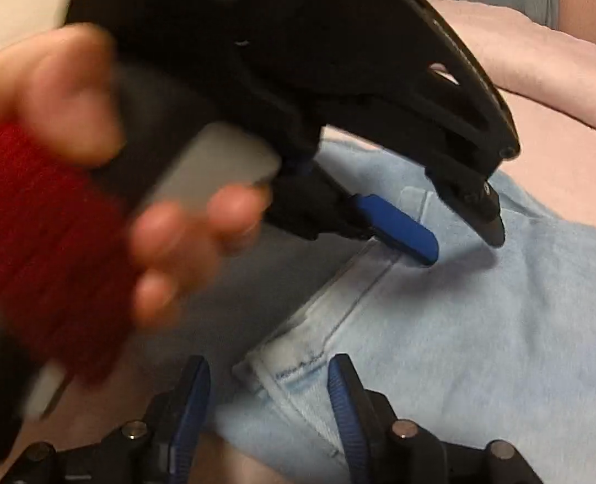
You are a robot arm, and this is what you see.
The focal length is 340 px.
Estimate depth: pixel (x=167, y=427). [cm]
8.2
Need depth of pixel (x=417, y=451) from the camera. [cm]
7.2
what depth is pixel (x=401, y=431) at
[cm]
8.1
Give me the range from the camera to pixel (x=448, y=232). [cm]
19.7
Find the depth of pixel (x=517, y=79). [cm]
42.2
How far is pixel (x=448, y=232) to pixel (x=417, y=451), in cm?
15.1
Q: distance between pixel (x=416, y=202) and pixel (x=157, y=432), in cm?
19.0
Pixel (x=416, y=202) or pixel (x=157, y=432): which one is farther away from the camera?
pixel (x=416, y=202)
